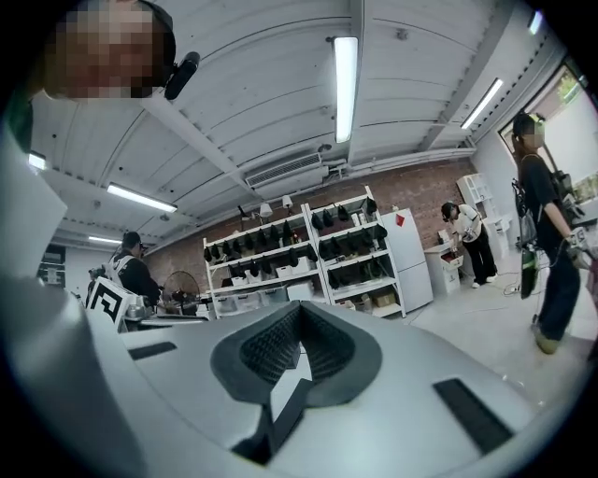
far object pixel (283,124) vs the brick wall at (425,186) - the brick wall at (425,186)
measured depth of pixel (390,175) - 2.6 m
depth of pixel (385,231) - 1.8 m
the white fridge depth estimate - 1.8 m
